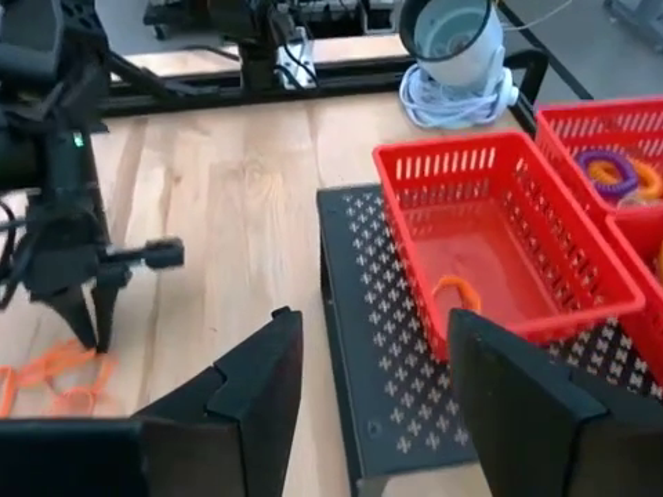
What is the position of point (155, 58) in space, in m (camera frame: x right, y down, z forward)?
(-0.295, -0.318, 0.748)

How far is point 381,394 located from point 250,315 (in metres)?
0.220

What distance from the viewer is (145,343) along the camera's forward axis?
1.406ft

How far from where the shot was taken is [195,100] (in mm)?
660

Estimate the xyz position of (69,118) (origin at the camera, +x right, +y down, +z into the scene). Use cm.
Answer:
(-20.3, -10.1, 34.4)

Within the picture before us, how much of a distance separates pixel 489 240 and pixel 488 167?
5.5 centimetres

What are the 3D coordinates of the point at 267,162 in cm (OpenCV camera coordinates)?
(-8.5, -11.4, 59.3)

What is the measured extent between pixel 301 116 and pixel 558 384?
24.87 inches

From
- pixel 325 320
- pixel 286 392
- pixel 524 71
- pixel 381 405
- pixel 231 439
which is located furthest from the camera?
pixel 524 71

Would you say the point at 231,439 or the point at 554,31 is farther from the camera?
the point at 554,31

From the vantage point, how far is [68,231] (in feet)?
1.176

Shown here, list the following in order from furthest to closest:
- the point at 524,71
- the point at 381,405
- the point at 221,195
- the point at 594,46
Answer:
the point at 594,46 > the point at 524,71 > the point at 221,195 > the point at 381,405

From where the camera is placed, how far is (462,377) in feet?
0.314

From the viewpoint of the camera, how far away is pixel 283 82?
2.209ft

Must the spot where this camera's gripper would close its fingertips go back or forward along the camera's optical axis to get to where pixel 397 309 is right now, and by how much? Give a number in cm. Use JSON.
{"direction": "forward", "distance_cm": 18.4}

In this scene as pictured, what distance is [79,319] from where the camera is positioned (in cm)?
39.7

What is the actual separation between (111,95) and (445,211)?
561 millimetres

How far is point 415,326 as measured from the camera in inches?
11.23

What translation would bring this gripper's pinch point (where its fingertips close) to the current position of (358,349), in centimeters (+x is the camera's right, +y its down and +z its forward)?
(0.6, 4.3, 16.7)

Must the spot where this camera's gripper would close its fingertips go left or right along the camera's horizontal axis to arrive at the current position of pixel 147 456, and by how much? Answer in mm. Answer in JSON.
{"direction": "left", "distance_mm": 25}

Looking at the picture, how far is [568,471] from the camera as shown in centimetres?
6.1

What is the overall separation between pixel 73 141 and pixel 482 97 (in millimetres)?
495

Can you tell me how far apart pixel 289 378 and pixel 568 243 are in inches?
9.82

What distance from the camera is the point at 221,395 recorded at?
64 mm

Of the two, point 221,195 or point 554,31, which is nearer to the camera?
point 221,195

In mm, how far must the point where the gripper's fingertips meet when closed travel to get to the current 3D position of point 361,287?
195

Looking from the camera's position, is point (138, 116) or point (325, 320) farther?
point (138, 116)
